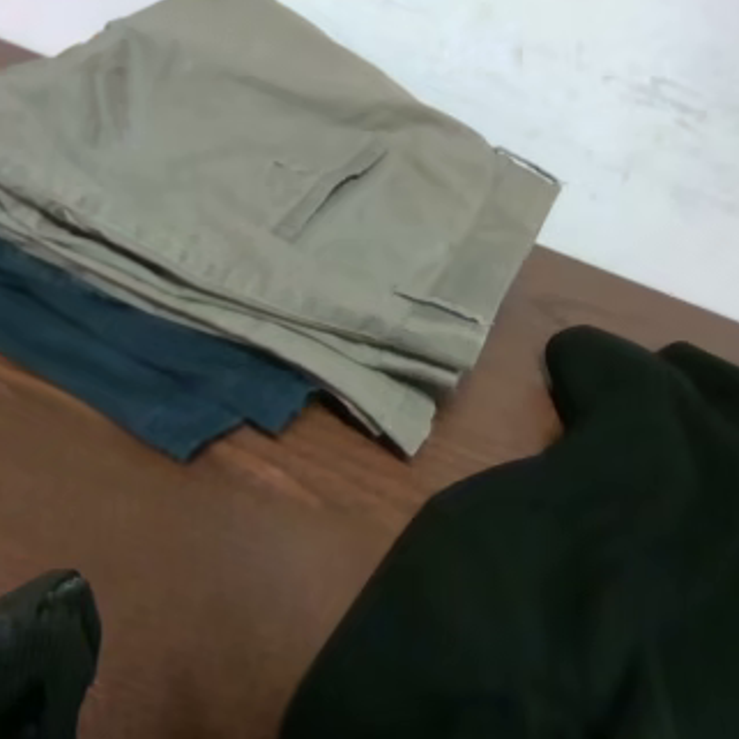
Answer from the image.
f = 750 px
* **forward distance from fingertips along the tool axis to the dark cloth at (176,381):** 20.8 centimeters
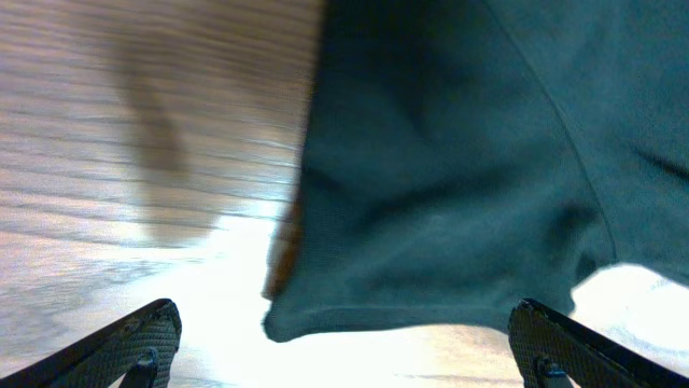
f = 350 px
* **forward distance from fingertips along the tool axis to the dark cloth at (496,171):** 7.6 centimeters
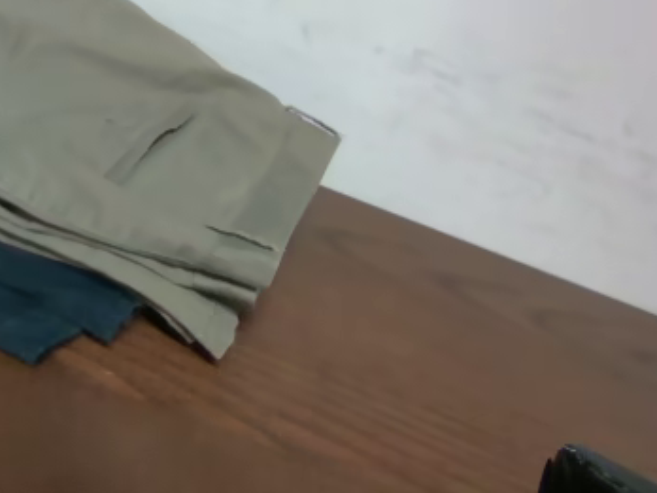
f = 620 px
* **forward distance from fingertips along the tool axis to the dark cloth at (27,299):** 20.5 centimeters
